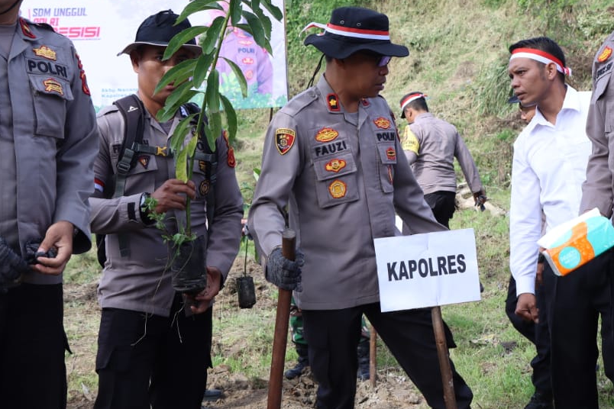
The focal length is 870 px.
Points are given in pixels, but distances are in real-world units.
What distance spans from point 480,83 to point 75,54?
44.1ft

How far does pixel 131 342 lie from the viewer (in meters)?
3.51

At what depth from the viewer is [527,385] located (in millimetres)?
5458

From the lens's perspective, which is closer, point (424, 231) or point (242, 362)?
point (424, 231)

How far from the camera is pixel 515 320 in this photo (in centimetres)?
526

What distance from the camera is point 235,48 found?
8.07m

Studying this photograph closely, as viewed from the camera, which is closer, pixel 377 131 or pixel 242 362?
pixel 377 131

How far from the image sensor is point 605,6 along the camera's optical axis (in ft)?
49.0

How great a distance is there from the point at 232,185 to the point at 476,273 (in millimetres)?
1221

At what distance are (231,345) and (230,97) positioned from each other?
8.48 feet

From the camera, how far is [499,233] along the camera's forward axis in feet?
33.9

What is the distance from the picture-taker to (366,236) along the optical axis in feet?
11.8

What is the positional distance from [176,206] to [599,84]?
1772 mm

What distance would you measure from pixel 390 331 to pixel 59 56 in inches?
66.3

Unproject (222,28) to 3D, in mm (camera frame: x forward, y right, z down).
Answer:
(3046, -290, -609)

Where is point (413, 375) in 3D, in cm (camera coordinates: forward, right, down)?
(362, 45, 72)

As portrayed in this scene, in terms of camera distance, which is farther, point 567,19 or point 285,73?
point 567,19

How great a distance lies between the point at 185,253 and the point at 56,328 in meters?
0.53

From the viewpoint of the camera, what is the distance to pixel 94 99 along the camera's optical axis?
8.05m

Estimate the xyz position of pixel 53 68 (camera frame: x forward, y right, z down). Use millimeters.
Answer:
(3269, -922, -498)

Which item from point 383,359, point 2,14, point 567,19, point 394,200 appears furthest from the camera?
point 567,19

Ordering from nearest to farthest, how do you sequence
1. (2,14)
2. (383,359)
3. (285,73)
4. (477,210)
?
1. (2,14)
2. (383,359)
3. (285,73)
4. (477,210)

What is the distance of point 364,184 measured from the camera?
11.9 ft
